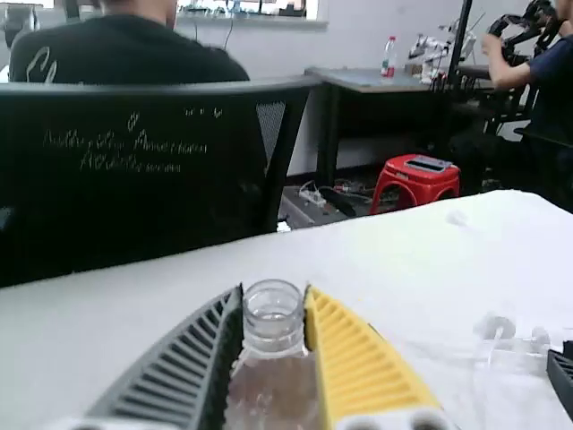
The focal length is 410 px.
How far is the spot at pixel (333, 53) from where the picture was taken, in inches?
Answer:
75.6in
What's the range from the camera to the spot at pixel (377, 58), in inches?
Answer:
79.7in
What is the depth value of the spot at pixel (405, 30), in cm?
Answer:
200.1cm
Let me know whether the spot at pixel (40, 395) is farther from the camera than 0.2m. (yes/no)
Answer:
yes
